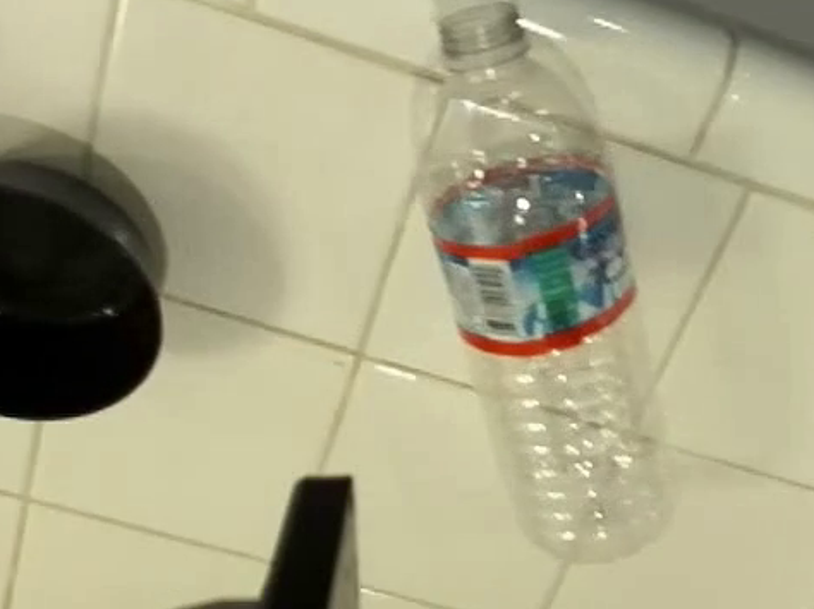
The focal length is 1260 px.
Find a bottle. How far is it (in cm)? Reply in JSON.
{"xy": [543, 268], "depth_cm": 39.5}
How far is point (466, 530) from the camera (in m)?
0.529
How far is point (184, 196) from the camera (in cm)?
45.1
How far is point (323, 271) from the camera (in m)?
0.466
